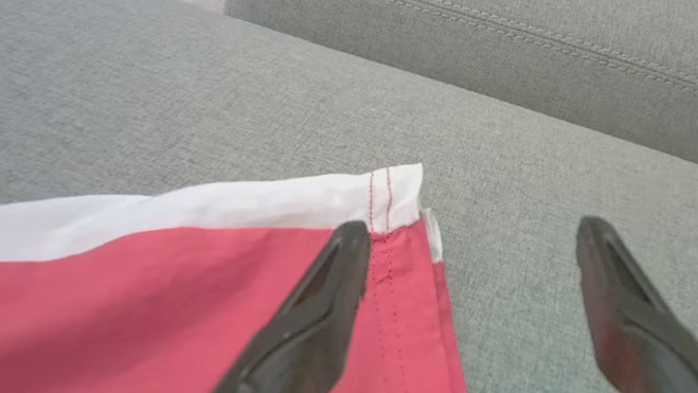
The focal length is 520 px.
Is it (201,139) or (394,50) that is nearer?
(201,139)

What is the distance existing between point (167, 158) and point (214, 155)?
15 millimetres

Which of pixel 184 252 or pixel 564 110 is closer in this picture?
pixel 184 252

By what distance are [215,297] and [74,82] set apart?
0.129 m

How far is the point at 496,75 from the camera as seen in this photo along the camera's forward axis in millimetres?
345

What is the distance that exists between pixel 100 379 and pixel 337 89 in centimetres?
14.6

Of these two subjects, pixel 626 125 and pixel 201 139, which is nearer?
pixel 201 139

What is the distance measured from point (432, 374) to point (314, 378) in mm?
68

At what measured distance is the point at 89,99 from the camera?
22.5cm

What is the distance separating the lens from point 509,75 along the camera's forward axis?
341mm

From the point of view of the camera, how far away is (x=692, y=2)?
0.317 meters

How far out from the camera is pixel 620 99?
31.9 cm

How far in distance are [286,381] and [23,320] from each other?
3.97 inches

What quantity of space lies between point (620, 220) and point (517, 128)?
0.066 m

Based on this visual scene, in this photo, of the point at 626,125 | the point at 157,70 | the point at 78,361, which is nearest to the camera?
the point at 78,361

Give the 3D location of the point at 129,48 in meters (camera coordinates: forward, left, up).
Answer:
(0.252, 0.094, 0.065)

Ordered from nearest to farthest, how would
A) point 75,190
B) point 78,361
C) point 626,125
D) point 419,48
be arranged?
1. point 78,361
2. point 75,190
3. point 626,125
4. point 419,48

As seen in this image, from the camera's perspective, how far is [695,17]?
0.312 meters

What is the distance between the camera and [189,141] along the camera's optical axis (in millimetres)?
209

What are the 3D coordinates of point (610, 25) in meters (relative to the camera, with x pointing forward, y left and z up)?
(0.318, -0.172, 0.114)

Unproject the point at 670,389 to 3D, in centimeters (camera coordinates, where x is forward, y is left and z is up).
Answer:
(6.2, -4.2, -2.6)

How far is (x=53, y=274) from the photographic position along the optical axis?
0.158 meters

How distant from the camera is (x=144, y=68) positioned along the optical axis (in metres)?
0.242
